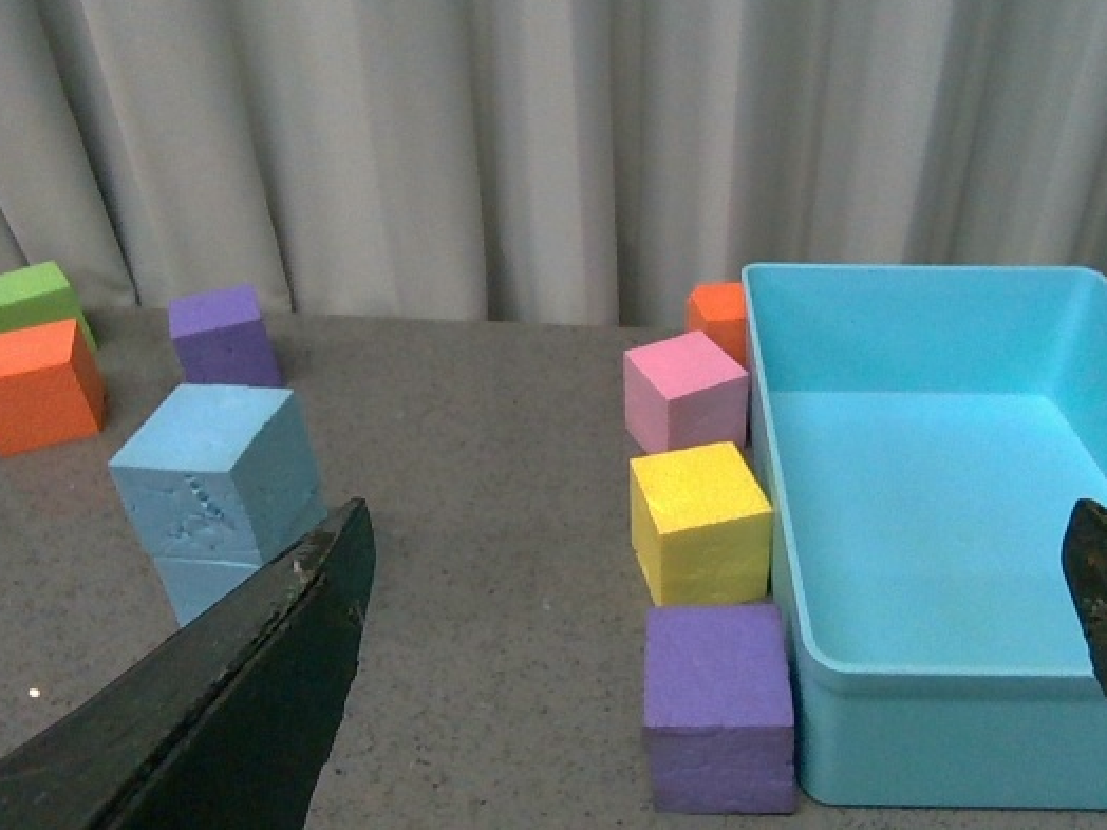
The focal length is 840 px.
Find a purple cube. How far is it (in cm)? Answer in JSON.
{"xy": [717, 706], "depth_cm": 32.3}
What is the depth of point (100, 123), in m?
0.65
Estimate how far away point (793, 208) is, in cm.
70.9
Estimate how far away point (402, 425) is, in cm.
57.8
